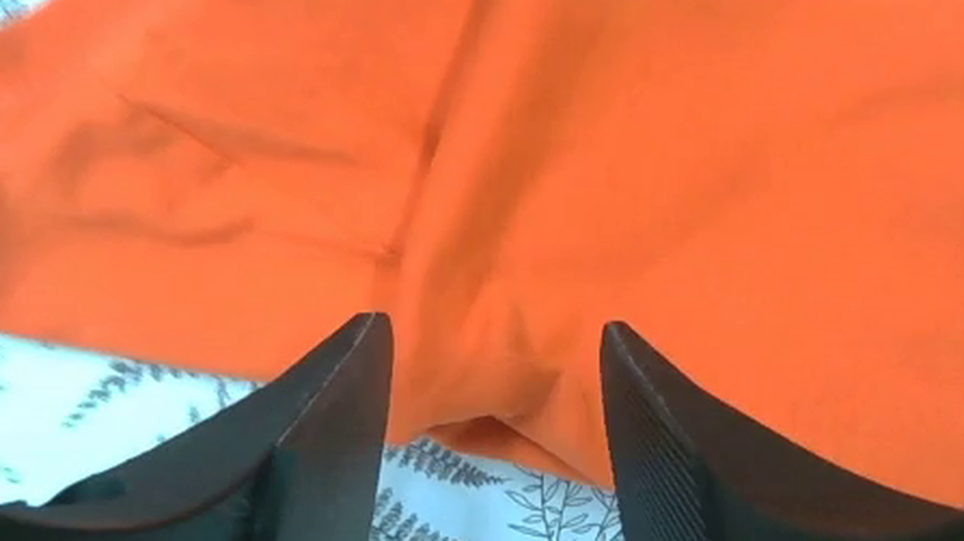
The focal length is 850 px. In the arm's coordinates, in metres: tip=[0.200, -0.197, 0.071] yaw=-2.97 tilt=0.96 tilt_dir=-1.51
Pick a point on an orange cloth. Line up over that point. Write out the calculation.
Orange cloth: at (721, 31)
Going straight down, the gripper lands at: (467, 329)
Error right in the image ≈ 0.057 m
Error up in the image ≈ 0.067 m
Image right, in the arm's axes = (cos(yaw), sin(yaw)) = (cos(-2.97), sin(-2.97)) = (-0.985, -0.171)
Image up, in the arm's axes = (-sin(yaw), cos(yaw)) = (0.171, -0.985)
Move = error right · image right + error up · image up = 0.057 · (-0.985, -0.171) + 0.067 · (0.171, -0.985) = (-0.045, -0.076) m
Goal = tip + move = (0.200, -0.197) + (-0.045, -0.076) = (0.155, -0.273) m
Distance to move = √((-0.045)² + (-0.076)²) = 0.088 m
Lined up before moving (within 0.02 m)? 0.088 ≥ 0.02, so no
